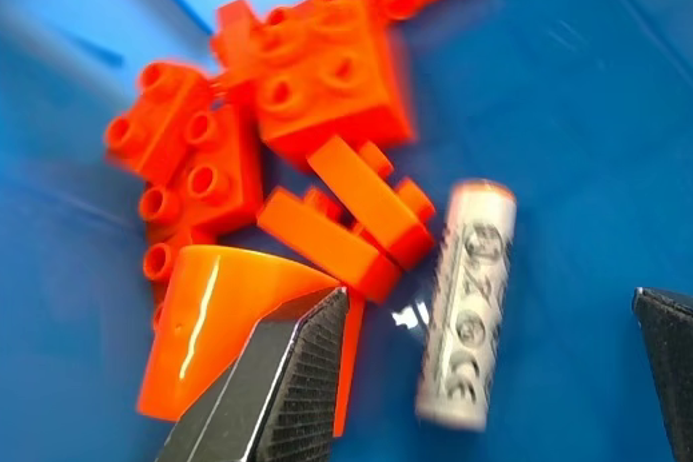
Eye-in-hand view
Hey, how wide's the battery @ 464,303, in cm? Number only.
1.4
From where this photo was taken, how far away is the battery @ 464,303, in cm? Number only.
10.3
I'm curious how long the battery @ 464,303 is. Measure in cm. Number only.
5.0
